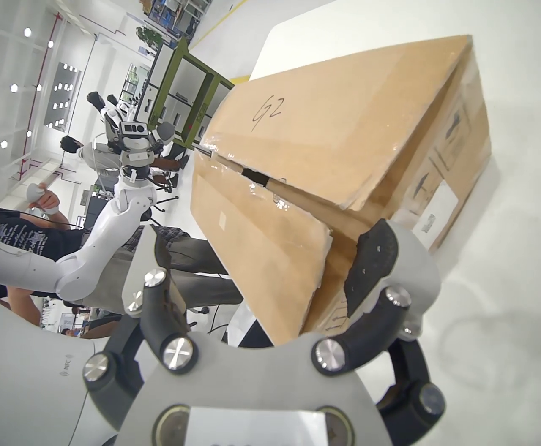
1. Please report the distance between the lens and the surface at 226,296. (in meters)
1.010 m
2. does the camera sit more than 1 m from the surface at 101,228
no
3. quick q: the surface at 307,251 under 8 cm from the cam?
no
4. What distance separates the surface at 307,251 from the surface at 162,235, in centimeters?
94.8 cm
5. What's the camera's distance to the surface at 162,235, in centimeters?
94.8 cm
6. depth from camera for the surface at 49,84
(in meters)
4.005 m
